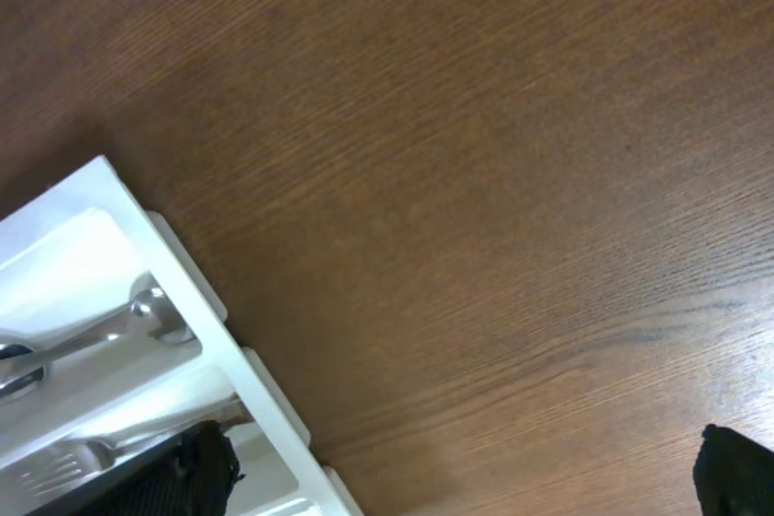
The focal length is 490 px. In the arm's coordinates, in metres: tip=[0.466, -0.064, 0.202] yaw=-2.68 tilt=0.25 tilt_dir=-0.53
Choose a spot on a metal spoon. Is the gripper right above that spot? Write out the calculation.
Metal spoon: pixel (151, 310)
Going straight down, the gripper lands at: (510, 252)
Offset right in the image ≈ -0.236 m
Offset up in the image ≈ -0.043 m
Image right, in the arm's axes = (cos(yaw), sin(yaw)) = (cos(-2.68), sin(-2.68)) = (-0.895, -0.445)
Image up, in the arm's axes = (-sin(yaw), cos(yaw)) = (0.445, -0.895)
Move = offset right × image right + offset up × image up = -0.236 × (-0.895, -0.445) + (-0.043) × (0.445, -0.895) = (0.192, 0.144) m
Goal = tip + move = (0.466, -0.064) + (0.192, 0.144) = (0.658, 0.080) m
Length of the move = √(0.192² + 0.144²) = 0.240 m
Lined up (within 0.02 m)? 0.240 ≥ 0.02, so no
